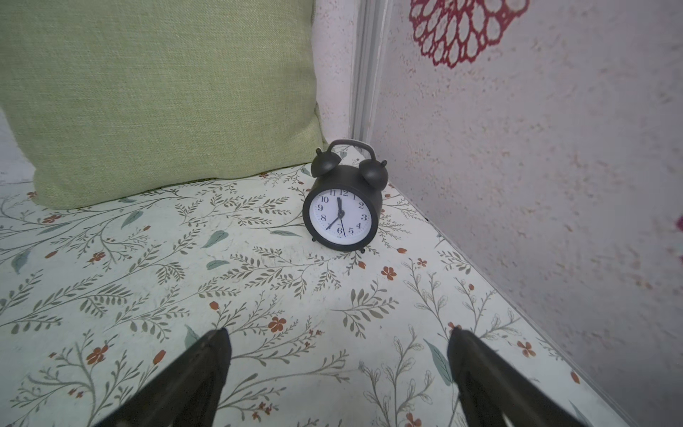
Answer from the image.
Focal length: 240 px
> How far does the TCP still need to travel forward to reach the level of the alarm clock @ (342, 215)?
about 17.4 cm
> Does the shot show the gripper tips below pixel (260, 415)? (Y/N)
N
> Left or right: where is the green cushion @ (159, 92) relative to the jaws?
left
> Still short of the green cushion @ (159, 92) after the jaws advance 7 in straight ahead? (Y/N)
Y
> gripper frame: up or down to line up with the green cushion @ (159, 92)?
up
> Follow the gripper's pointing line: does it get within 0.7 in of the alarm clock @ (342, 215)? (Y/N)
N
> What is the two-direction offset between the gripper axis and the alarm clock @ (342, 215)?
right 0.3 cm and down 3.8 cm
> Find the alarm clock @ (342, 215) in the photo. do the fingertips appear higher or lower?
lower
